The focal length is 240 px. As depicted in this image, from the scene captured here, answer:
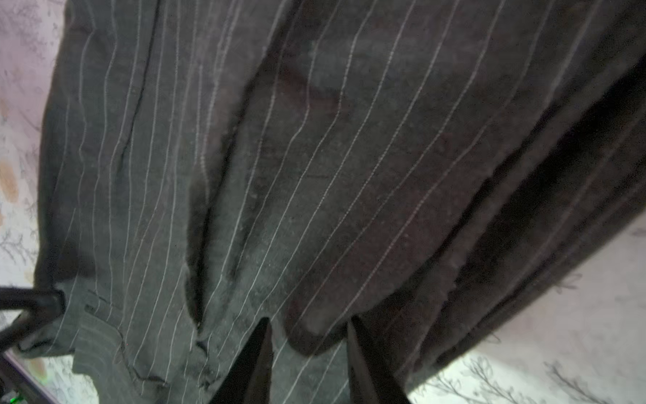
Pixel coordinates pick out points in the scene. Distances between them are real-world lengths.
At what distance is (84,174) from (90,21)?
0.083 meters

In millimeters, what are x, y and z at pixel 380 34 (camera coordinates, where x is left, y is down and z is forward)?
(-18, -49, 75)

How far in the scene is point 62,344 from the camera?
194mm

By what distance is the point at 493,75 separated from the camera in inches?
2.87

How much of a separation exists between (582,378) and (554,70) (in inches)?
3.84

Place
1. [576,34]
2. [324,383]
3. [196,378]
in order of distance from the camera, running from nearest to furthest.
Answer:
[576,34] < [324,383] < [196,378]

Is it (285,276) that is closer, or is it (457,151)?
(457,151)

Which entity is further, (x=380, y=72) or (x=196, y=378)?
(x=196, y=378)

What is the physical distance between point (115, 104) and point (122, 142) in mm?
20

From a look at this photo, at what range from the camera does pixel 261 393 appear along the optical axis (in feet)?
0.263

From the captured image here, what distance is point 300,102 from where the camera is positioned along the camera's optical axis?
0.276ft

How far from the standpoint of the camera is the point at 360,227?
9.6 cm

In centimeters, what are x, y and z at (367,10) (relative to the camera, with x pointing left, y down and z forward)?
(-1.4, -5.5, 7.4)

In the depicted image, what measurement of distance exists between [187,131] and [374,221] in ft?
0.290

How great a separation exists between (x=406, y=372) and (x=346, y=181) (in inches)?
2.74

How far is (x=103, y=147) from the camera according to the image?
5.30 inches

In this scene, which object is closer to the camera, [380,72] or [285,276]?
[380,72]

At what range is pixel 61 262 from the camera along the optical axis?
0.172 m

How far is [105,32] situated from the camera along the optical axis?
0.369 ft

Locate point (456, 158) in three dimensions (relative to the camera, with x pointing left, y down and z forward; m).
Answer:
(-0.043, -0.013, 0.080)

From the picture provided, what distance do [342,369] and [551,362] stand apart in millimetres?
76

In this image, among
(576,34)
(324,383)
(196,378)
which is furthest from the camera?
(196,378)

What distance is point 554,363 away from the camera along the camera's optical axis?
9.4 centimetres
